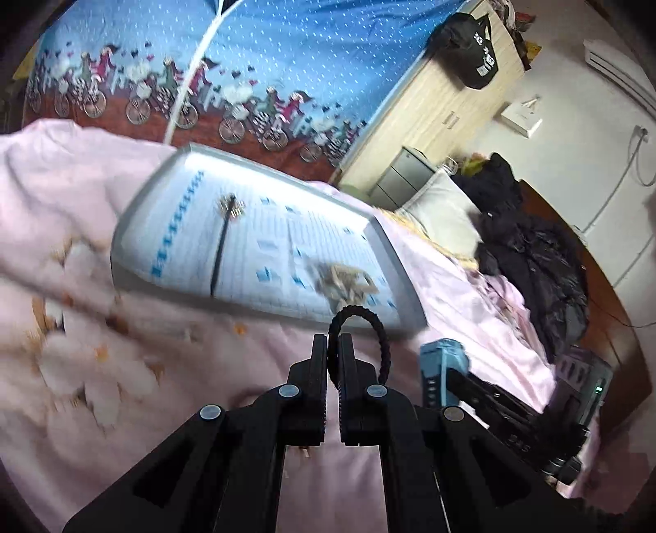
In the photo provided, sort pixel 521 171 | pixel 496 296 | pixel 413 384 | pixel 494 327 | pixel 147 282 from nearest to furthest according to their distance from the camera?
pixel 147 282 < pixel 413 384 < pixel 494 327 < pixel 496 296 < pixel 521 171

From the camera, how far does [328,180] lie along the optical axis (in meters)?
1.183

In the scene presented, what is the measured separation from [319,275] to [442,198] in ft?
2.495

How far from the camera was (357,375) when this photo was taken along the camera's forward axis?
8.6 centimetres

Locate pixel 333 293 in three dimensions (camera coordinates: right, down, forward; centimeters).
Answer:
(0.4, 2.0, 28.4)

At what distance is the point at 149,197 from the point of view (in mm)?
207

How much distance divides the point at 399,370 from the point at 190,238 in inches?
10.68

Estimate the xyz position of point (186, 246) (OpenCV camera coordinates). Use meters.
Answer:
(-0.143, -0.030, 0.222)

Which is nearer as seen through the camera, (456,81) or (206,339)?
(206,339)

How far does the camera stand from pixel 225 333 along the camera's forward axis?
19.6 centimetres

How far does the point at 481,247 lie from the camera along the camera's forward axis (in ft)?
2.586

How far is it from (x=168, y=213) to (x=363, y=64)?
904 millimetres

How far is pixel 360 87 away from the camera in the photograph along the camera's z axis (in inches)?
30.40

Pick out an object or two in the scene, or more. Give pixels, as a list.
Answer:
- soft black braided hair tie (371,328)

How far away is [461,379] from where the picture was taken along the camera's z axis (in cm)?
18.0

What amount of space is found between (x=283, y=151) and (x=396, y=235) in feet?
2.072

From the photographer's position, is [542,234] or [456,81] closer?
[542,234]

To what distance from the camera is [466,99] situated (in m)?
0.979
